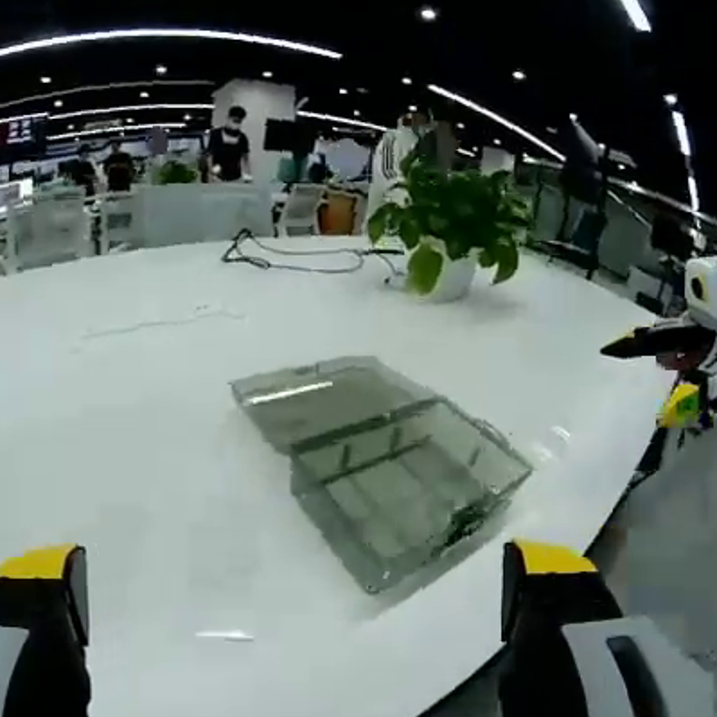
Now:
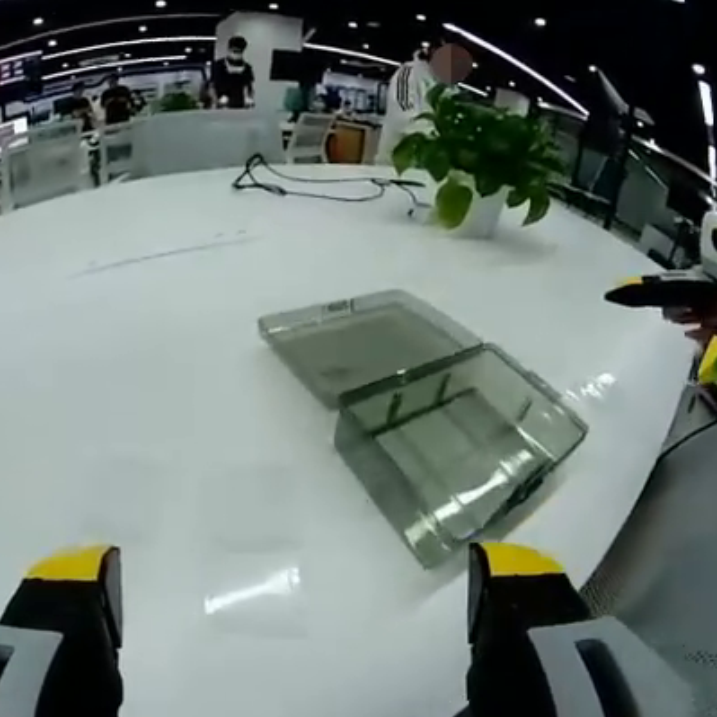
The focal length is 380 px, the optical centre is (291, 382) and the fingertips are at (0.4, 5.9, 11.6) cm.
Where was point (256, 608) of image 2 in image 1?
[215, 635]
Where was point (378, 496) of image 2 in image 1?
[328, 535]
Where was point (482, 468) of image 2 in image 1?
[429, 507]
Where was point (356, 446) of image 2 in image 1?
[308, 493]
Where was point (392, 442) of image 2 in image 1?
[342, 489]
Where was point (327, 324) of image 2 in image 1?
[295, 387]
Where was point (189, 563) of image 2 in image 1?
[159, 597]
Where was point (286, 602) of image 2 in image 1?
[242, 630]
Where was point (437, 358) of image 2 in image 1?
[390, 410]
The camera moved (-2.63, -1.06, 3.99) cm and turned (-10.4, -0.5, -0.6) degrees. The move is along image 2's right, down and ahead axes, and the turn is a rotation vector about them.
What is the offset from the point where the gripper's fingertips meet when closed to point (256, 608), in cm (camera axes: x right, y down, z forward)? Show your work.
Same point in image 1: (215, 635)
Lens distortion: too large to triangulate
Estimated depth ≈ 17.2 cm
Right of the camera ≈ -1.9 cm
Down from the camera ≈ 11.8 cm
From the fingertips = (right, down, depth) - fingertips = (-1.9, 11.8, 17.2) - (0.4, 5.9, 11.6) = (-2.3, 5.9, 5.6) cm
Would the fingertips close on that exact spot? no
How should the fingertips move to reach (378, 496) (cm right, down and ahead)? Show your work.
Same point in image 1: (328, 535)
Lens distortion: small
Corrected for the turn = (328, 535) rotated by (10.4, 0.5, 0.6) degrees = (328, 460)
Shift in x = 328 - 378 = -50 px
Pixels from centre = 328 - 291 = 37 px
Depth = (focal length × move right - pixels from centre × move ahead) / shift = (380 × (-2.63) - 37 × 3.99) / (-50) = (-999.4 - 147.63) / (-50) = -1147.03 / (-50) = 22.9 cm
Right of the camera ≈ 5.5 cm
Down from the camera ≈ 7.3 cm
From the fingertips = (right, down, depth) - fingertips = (5.5, 7.3, 22.9) - (0.4, 5.9, 11.6) = (5.1, 1.4, 11.3) cm
Would the fingertips close on that exact spot? no
